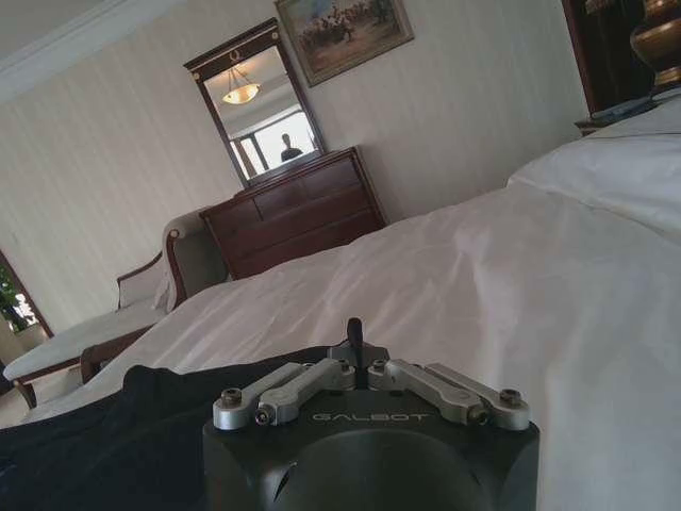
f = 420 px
Estimate how far from the lens point x=597, y=278 is. Round it.
0.5 meters.
Estimate the distance between the camera and point x=528, y=36. Round it.
2.8 meters.
Give me the range from the camera to point x=73, y=233. Round it.
3.5 meters.
What is the distance between the camera and point x=167, y=108? Round it.
3.2 meters.
How far is point x=73, y=233 from point x=497, y=164? Round it.
3.5 meters.
Point x=497, y=164 — depth? Round it.
3.0 meters.
Distance of point x=645, y=73 from the lens? Round it.
2.5 meters.
Camera distance of point x=242, y=229? Round it.
2.9 meters.
